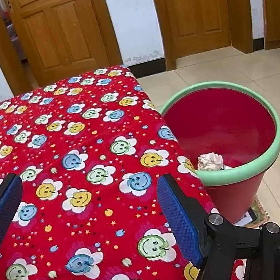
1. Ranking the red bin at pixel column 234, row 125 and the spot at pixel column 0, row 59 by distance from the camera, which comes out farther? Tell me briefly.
That's the spot at pixel column 0, row 59.
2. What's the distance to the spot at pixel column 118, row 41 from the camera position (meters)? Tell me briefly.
Close to 1.51 metres.
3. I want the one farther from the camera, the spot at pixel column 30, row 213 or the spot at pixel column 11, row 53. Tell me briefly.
The spot at pixel column 11, row 53 lies farther out.
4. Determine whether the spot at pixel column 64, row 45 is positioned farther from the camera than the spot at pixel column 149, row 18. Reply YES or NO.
YES
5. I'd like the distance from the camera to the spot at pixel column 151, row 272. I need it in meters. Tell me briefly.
It's roughly 0.17 metres from the lens.
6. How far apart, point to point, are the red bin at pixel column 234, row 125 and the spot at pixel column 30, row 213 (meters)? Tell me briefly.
My estimate is 0.44 metres.
